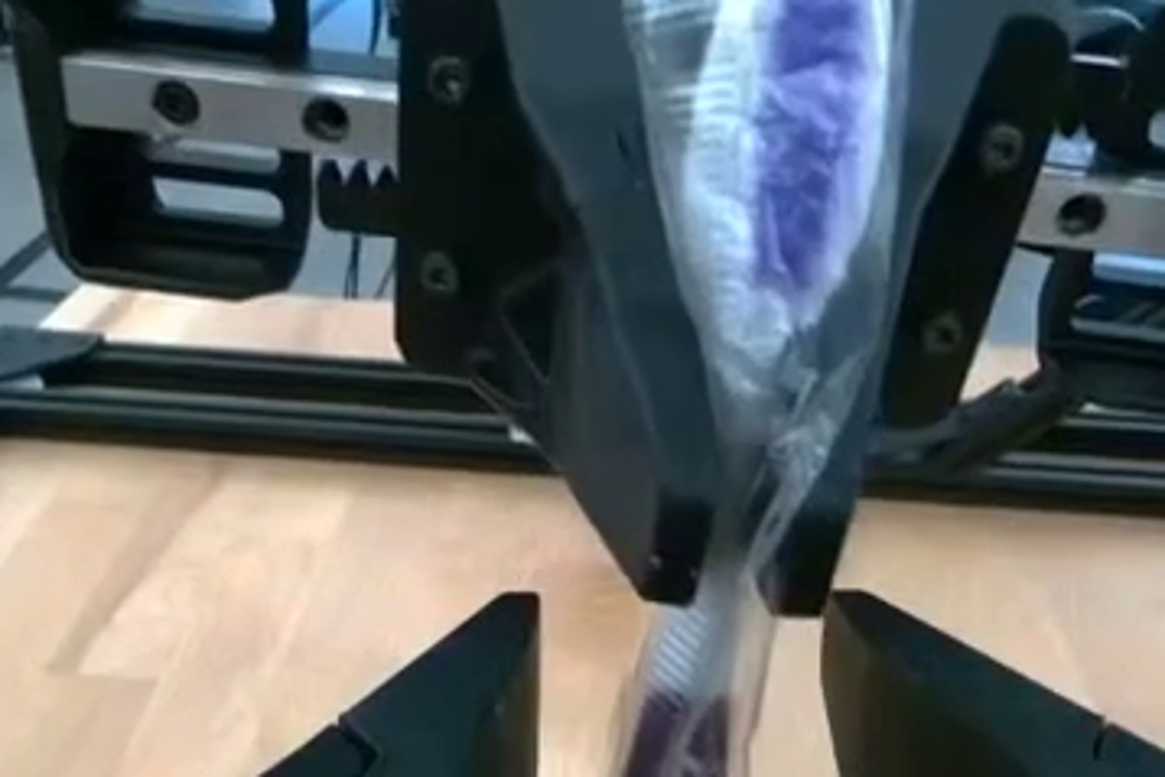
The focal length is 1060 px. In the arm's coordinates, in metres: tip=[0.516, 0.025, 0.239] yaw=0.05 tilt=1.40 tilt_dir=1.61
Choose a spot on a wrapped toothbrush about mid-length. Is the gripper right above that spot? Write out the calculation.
Wrapped toothbrush about mid-length: pixel (724, 557)
Spot straight below the gripper: (678, 626)
Offset right in the image ≈ 0.000 m
Offset up in the image ≈ -0.017 m (measured in the arm's xy plane; from this camera angle, the point appears above the landing spot)
Image right, in the arm's axes = (cos(yaw), sin(yaw)) = (cos(0.05), sin(0.05)) = (0.999, 0.050)
Image up, in the arm's axes = (-sin(yaw), cos(yaw)) = (-0.050, 0.999)
Move = offset right * image right + offset up * image up = 0.000 * (0.999, 0.050) + (-0.017) * (-0.050, 0.999) = (0.001, -0.017) m
New position = tip + move = (0.516, 0.025) + (0.001, -0.017) = (0.517, 0.008) m
Distance to move = sqrt(0.001^2 + (-0.017)^2) = 0.017 m
Lined up (within 0.02 m)? 0.017 < 0.02, so yes
